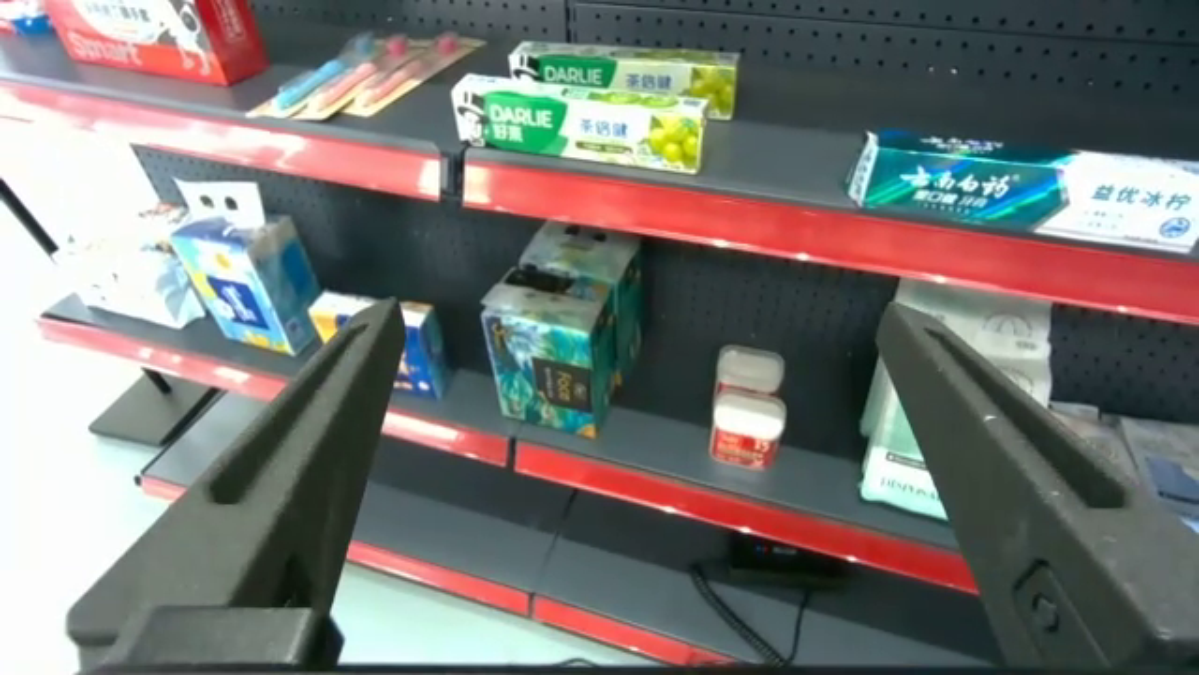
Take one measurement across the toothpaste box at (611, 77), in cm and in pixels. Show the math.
True size: about 21.2 cm
Edge pixels: (511, 69), (735, 87)
Size in the image = sqrt((735 - 511)^2 + (87 - 69)^2) = 225 px
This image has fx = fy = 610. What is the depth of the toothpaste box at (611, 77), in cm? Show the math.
Depth = focal length * true size / size in the image = 610 * 21.2 / 225 = 57.5 cm
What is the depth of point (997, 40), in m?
0.586
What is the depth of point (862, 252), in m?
0.461
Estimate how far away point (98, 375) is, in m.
1.383
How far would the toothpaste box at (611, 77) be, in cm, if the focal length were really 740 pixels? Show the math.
Depth = focal length * true size / size in the image = 740 * 21.2 / 225 = 69.7 cm
